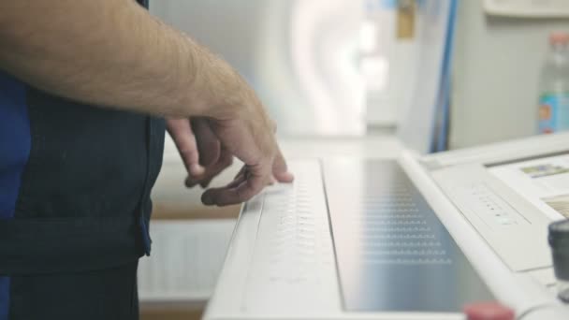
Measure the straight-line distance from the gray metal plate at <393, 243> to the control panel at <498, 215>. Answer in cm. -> approx 20.2 centimeters
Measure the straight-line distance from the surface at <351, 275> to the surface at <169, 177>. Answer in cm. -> approx 103.4 centimeters
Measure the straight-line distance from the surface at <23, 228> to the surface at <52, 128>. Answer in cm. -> approx 15.8 centimeters
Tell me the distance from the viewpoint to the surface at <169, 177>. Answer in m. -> Estimated at 2.256 meters.
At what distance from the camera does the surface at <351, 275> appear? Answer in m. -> I'd say 1.285 meters.
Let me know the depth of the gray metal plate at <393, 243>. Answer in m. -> Roughly 1.406 meters.
